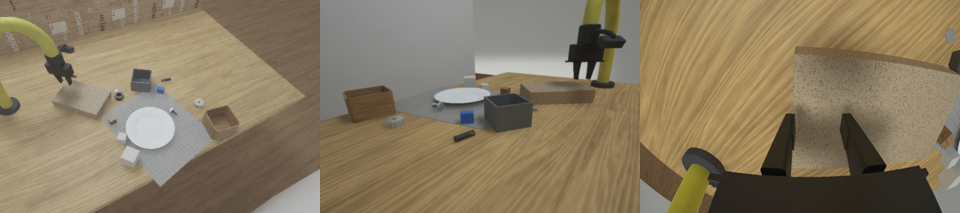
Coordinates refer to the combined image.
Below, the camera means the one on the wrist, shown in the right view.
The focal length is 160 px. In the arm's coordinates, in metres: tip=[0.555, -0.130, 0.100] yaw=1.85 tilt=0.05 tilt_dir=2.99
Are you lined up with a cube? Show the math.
Cube: pixel (945, 138)
Spot straight below the gripper: (815, 106)
Error right in the image ≈ 0.239 m
Error up in the image ≈ -0.081 m
Image right, in the arm's axes = (cos(yaw), sin(yaw)) = (cos(1.85), sin(1.85)) = (-0.276, 0.961)
Image up, in the arm's axes = (-sin(yaw), cos(yaw)) = (-0.961, -0.276)
Move = error right × image right + error up × image up = 0.239 × (-0.276, 0.961) + (-0.081) × (-0.961, -0.276) = (0.012, 0.252) m
Goal = tip + move = (0.555, -0.130) + (0.012, 0.252) = (0.567, 0.122) m
Distance to move = √(0.012² + 0.252²) = 0.252 m
Lined up (within 0.02 m)? 0.252 ≥ 0.02, so no
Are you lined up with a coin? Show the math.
Coin: pixel (949, 35)
Spot straight below the gripper: (815, 106)
Error right in the image ≈ 0.198 m
Error up in the image ≈ 0.087 m
Image right, in the arm's axes = (cos(yaw), sin(yaw)) = (cos(1.85), sin(1.85)) = (-0.276, 0.961)
Image up, in the arm's axes = (-sin(yaw), cos(yaw)) = (-0.961, -0.276)
Move = error right × image right + error up × image up = 0.198 × (-0.276, 0.961) + 0.087 × (-0.961, -0.276) = (-0.138, 0.166) m
Goal = tip + move = (0.555, -0.130) + (-0.138, 0.166) = (0.417, 0.036) m
Distance to move = √((-0.138)² + 0.166²) = 0.216 m
Lined up (within 0.02 m)? 0.216 ≥ 0.02, so no
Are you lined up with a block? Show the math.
Block: pixel (952, 176)
Spot straight below the gripper: (815, 106)
Error right in the image ≈ 0.362 m
Error up in the image ≈ -0.217 m
Image right, in the arm's axes = (cos(yaw), sin(yaw)) = (cos(1.85), sin(1.85)) = (-0.276, 0.961)
Image up, in the arm's axes = (-sin(yaw), cos(yaw)) = (-0.961, -0.276)
Move = error right × image right + error up × image up = 0.362 × (-0.276, 0.961) + (-0.217) × (-0.961, -0.276) = (0.109, 0.408) m
Goal = tip + move = (0.555, -0.130) + (0.109, 0.408) = (0.664, 0.278) m
Distance to move = √(0.109² + 0.408²) = 0.422 m
Lined up (within 0.02 m)? 0.422 ≥ 0.02, so no
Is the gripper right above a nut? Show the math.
Nut: pixel (957, 61)
Spot straight below the gripper: (815, 106)
Error right in the image ≈ 0.210 m
Error up in the image ≈ 0.052 m
Image right, in the arm's axes = (cos(yaw), sin(yaw)) = (cos(1.85), sin(1.85)) = (-0.276, 0.961)
Image up, in the arm's axes = (-sin(yaw), cos(yaw)) = (-0.961, -0.276)
Move = error right × image right + error up × image up = 0.210 × (-0.276, 0.961) + 0.052 × (-0.961, -0.276) = (-0.108, 0.187) m
Goal = tip + move = (0.555, -0.130) + (-0.108, 0.187) = (0.447, 0.057) m
Distance to move = √((-0.108)² + 0.187²) = 0.216 m
Lined up (within 0.02 m)? 0.216 ≥ 0.02, so no
